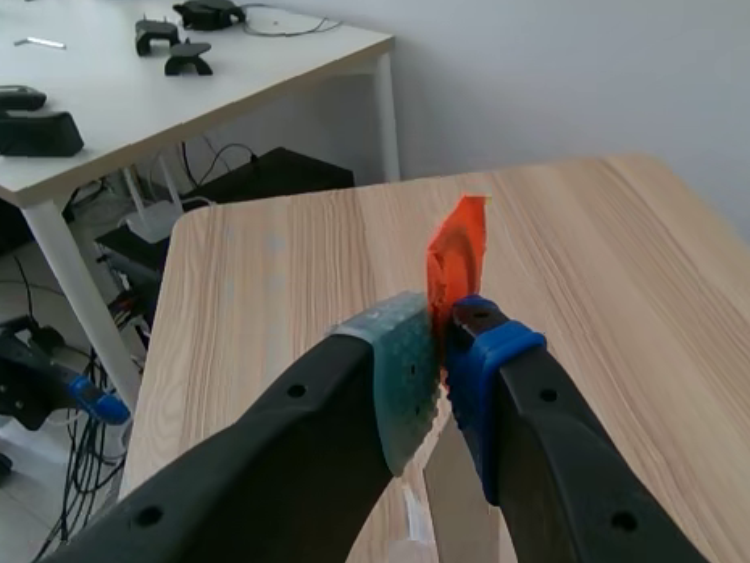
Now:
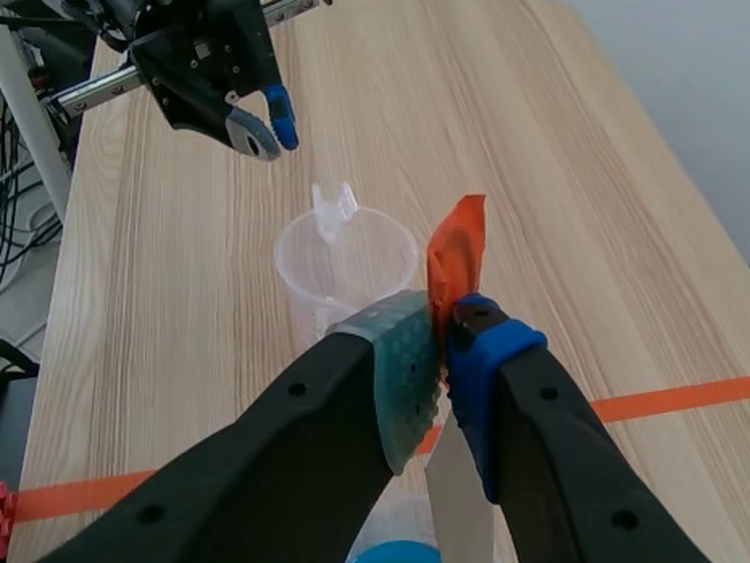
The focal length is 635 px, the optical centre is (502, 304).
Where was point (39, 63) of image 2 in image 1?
[126, 287]
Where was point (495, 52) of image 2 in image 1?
[589, 230]
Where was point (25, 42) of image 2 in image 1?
[113, 270]
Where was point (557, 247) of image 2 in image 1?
[721, 491]
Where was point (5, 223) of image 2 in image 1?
[94, 451]
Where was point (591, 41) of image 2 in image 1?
[693, 197]
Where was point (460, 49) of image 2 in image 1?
[549, 233]
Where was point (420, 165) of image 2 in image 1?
hidden
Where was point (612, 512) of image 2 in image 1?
on the gripper
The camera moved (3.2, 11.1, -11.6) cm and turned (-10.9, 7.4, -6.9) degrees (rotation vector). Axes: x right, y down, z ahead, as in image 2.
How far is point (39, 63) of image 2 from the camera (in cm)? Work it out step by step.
Match in image 1: (126, 287)
Lens distortion: too large to triangulate
Estimated depth ~ 112.0 cm
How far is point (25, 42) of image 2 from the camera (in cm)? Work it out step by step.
Match in image 1: (113, 270)
Lens distortion: too large to triangulate
Estimated depth ~ 110.4 cm
